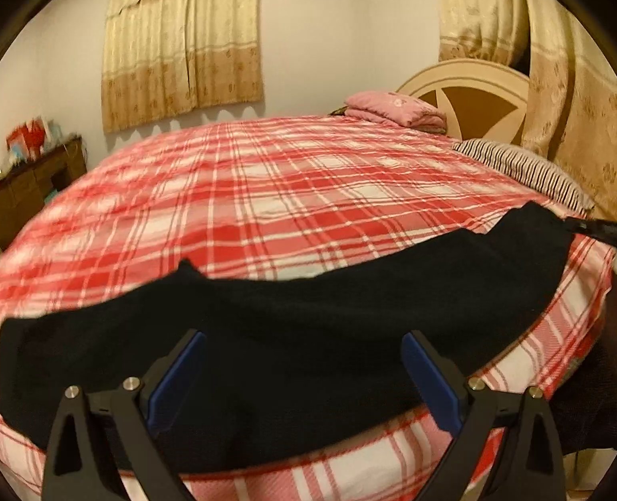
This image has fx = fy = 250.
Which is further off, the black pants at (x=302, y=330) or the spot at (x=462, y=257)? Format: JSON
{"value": "spot at (x=462, y=257)"}
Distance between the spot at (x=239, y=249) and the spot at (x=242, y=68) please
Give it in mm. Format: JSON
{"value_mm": 2167}
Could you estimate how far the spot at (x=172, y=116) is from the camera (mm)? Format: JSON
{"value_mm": 1709}
